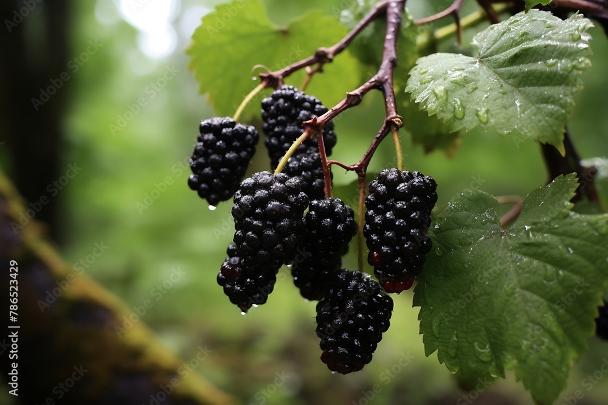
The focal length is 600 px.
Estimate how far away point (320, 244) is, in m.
0.147
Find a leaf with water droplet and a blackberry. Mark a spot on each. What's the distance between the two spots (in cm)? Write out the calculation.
Leaf with water droplet: at (509, 77), depth ≈ 14.6 cm
Blackberry: at (398, 225), depth ≈ 13.8 cm
Offset across the image ≈ 4.6 cm
Depth offset = 14.6 - 13.8 = 0.8 cm
Distance = sqrt(offset across the image^2 + depth offset^2) = sqrt(4.6^2 + 0.8^2) = 4.7 cm
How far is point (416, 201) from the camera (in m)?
0.139
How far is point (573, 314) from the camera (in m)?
0.136
